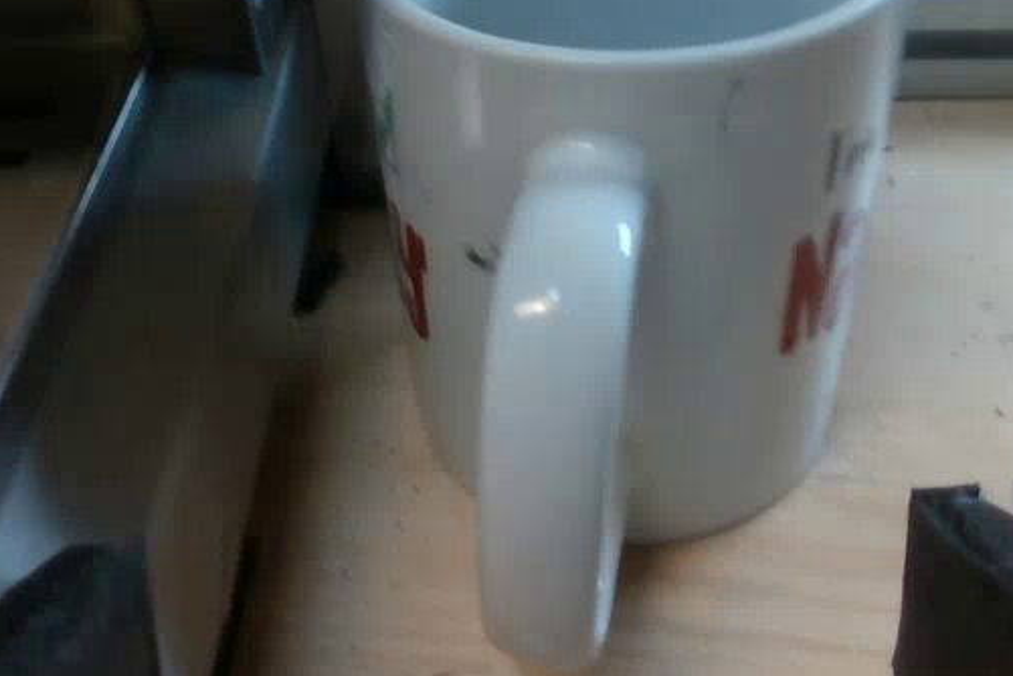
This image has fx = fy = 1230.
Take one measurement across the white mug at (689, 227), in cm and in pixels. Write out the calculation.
True size ≈ 7.3 cm
Opposite edges: (401, 265), (868, 205)
Apparent size = √((868 − 401)² + (265 − 205)²) = 471 px
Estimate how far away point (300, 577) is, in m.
0.21
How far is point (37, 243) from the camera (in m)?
0.19
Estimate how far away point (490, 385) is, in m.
0.15
